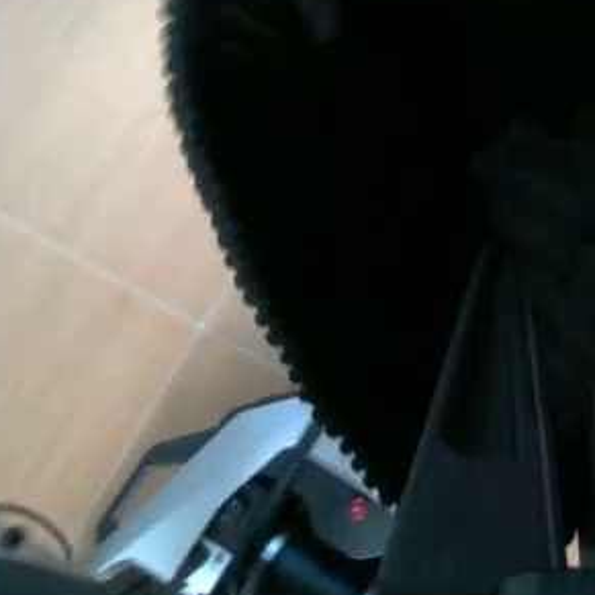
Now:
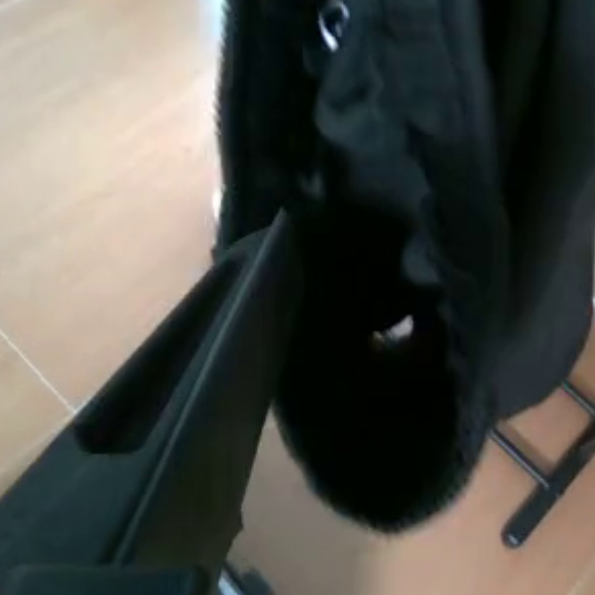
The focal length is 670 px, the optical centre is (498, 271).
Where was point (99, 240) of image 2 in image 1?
[159, 164]
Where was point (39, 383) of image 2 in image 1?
[162, 308]
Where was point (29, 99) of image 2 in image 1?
[35, 44]
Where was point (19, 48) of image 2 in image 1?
out of view
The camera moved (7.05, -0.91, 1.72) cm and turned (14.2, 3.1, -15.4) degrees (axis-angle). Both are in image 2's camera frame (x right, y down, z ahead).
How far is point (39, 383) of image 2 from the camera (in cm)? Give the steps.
In image 1: (162, 308)
Lens distortion: too large to triangulate
Estimated depth ≈ 111.8 cm
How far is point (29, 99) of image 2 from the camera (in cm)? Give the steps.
In image 1: (35, 44)
Lens distortion: too large to triangulate
Estimated depth ≈ 130.9 cm
